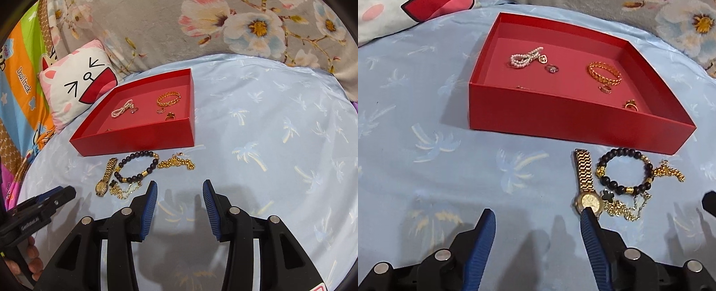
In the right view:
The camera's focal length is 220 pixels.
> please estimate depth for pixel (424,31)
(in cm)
33.3 centimetres or so.
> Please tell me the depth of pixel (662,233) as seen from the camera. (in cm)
The camera is 16.2 centimetres from pixel (662,233).
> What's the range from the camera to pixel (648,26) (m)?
Maybe 0.463 metres.
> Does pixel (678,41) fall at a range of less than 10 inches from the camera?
no
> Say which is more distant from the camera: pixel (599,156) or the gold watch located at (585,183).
Farther: pixel (599,156)
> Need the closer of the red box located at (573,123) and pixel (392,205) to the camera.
Pixel (392,205), it seems.
